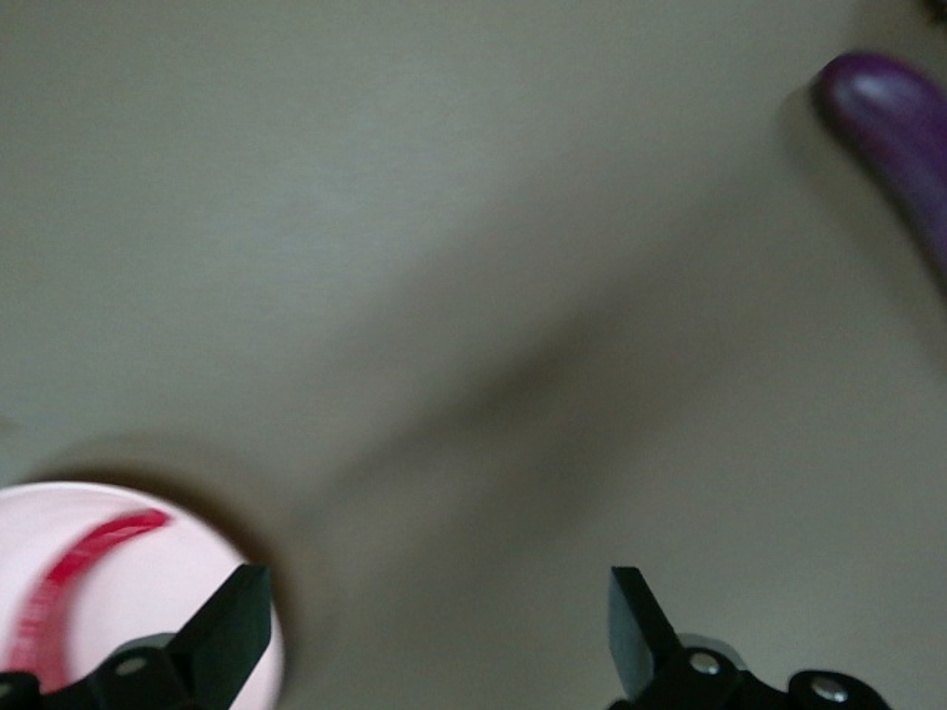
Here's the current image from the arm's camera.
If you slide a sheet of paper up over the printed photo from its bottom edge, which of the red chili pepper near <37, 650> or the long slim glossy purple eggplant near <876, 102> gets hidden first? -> the red chili pepper
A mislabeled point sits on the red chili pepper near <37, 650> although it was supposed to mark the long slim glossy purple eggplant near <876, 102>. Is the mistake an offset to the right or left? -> left
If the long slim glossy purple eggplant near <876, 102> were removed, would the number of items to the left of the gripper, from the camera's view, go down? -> no
